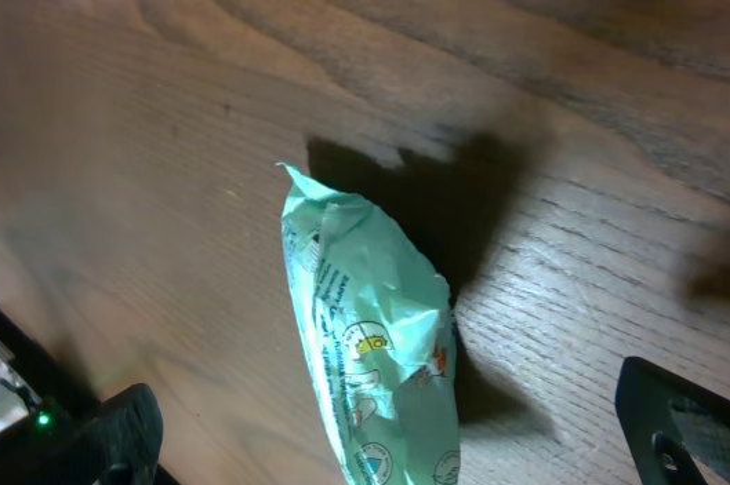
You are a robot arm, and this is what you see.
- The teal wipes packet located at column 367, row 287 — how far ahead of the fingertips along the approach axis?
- 1.3 in
